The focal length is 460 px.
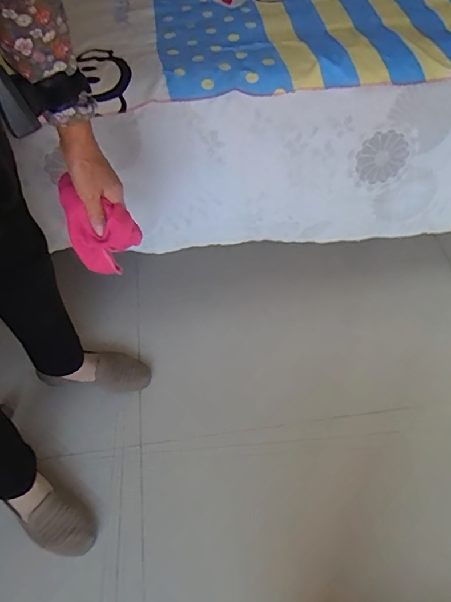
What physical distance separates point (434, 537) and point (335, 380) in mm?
355

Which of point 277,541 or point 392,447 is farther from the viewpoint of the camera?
point 392,447

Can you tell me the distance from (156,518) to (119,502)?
0.086 meters

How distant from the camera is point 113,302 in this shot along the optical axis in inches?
44.31

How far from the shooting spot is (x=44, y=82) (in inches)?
18.70

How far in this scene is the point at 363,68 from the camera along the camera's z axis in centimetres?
80.1

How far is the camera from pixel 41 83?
1.558 feet

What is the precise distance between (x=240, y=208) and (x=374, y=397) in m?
0.505

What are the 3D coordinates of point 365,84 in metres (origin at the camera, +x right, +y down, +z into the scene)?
(0.245, -0.381, 0.803)

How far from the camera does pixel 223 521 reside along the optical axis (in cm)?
84.5

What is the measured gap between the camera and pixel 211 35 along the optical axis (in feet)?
2.906

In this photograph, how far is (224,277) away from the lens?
3.924 ft

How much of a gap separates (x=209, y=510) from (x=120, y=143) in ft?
2.272

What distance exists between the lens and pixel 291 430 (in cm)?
97.3

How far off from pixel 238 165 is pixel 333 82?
218mm

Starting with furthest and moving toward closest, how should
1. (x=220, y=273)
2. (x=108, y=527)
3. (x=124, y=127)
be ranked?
(x=220, y=273)
(x=108, y=527)
(x=124, y=127)

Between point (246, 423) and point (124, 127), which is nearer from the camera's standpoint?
point (124, 127)

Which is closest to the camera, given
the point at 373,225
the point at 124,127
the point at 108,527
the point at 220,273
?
the point at 124,127

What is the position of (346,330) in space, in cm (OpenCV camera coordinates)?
(29.1, 7.2, 109.7)

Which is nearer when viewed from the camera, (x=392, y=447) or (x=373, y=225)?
(x=392, y=447)

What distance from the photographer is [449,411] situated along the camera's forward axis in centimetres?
95.9

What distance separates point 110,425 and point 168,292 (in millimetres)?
367

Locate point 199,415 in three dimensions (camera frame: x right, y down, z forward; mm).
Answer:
(-57, 249, 993)
